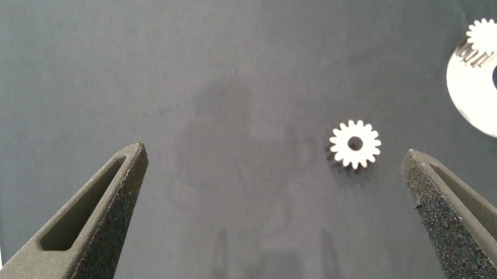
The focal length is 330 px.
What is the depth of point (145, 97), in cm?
38.4
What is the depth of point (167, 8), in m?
0.41
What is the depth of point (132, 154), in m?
0.11
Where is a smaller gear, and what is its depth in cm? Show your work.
Location: (355, 142)
Edges: (332, 151), (376, 137)
Size in the image = √((376 - 332)² + (151 - 137)²) = 46 px
Physical size ≈ 4.7 cm
Depth = focal length × physical size / size in the image = 330 × 4.7 / 46 = 33.7 cm
